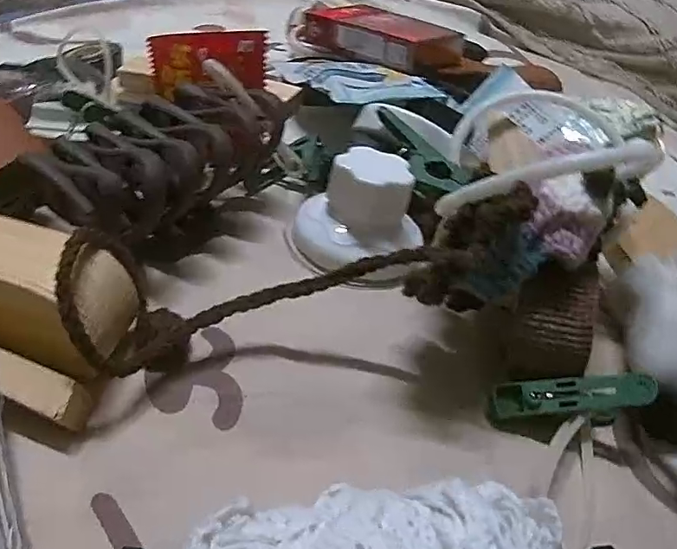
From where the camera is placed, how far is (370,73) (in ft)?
0.918

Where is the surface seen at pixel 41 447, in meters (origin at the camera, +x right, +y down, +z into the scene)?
(-0.083, 0.043, 0.126)

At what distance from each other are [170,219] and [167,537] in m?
0.104

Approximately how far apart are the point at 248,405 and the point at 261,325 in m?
0.030

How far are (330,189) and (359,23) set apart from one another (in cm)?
17.2

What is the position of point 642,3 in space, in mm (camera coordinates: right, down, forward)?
(327, -334, 479)

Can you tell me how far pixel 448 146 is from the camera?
0.216 m

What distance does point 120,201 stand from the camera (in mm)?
152

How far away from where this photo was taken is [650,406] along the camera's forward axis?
148 mm

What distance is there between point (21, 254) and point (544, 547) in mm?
152

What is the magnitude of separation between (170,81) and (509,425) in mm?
206

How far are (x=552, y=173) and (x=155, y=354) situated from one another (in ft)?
0.394

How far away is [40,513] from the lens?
0.111 metres

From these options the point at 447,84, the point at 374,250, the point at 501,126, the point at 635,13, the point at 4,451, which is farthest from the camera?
the point at 635,13

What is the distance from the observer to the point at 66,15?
38.7 cm

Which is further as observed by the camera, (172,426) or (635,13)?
(635,13)

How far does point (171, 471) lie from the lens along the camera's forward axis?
127mm

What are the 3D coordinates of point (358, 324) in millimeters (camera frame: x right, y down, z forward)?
(7, 16, 172)

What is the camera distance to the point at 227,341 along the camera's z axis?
0.161 metres

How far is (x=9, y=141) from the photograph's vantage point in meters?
0.171

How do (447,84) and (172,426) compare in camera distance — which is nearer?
(172,426)

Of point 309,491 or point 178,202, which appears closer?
point 309,491

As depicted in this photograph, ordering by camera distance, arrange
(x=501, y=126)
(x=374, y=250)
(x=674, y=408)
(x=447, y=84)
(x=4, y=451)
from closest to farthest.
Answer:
(x=4, y=451) < (x=674, y=408) < (x=374, y=250) < (x=501, y=126) < (x=447, y=84)
